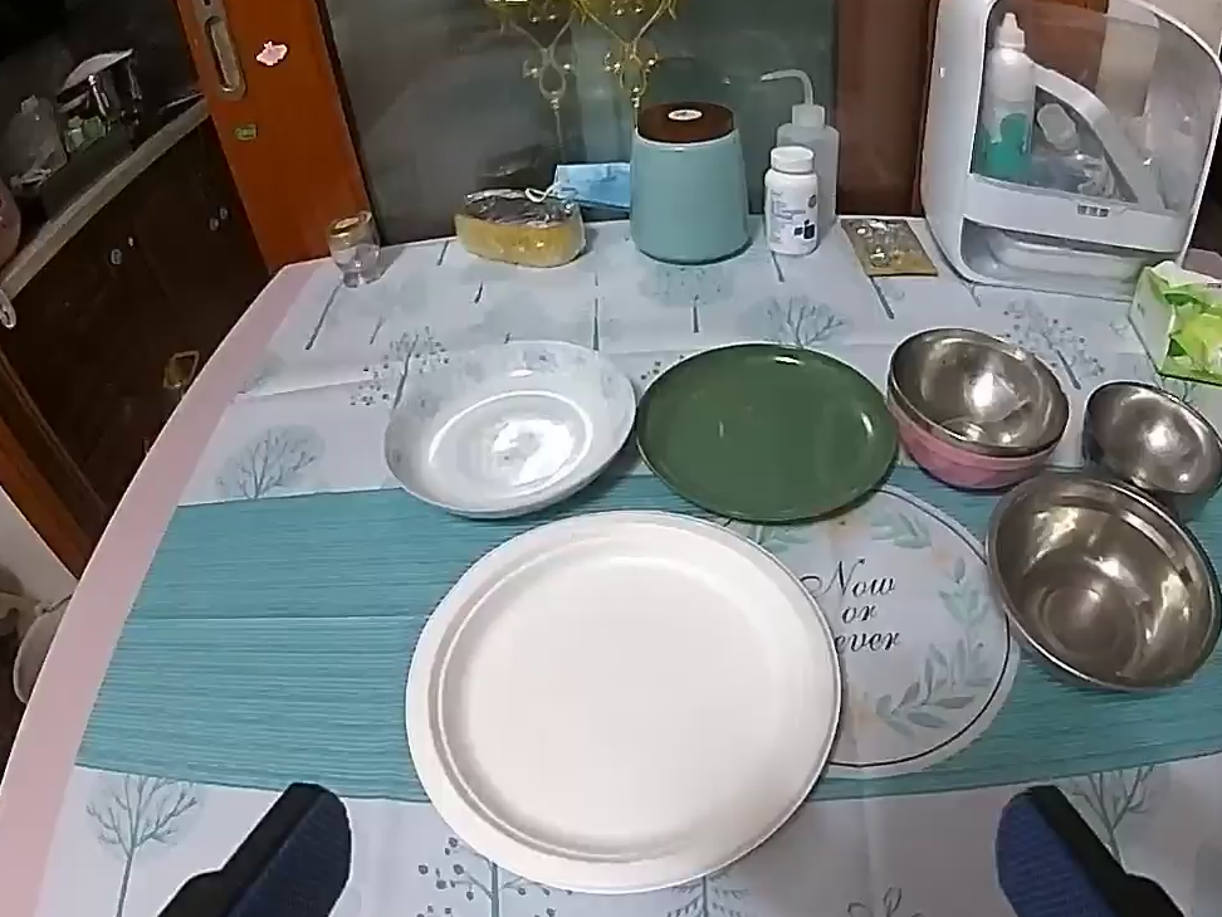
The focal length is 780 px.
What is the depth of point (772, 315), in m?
0.62
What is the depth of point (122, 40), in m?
1.33
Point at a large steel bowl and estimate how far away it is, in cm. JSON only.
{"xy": [1104, 594], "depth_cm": 42.2}
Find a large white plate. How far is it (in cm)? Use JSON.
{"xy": [622, 701], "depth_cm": 40.6}
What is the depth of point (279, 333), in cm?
67.3
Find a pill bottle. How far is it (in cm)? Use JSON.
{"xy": [790, 199], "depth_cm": 64.1}
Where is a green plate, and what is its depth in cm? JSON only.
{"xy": [767, 430], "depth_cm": 52.4}
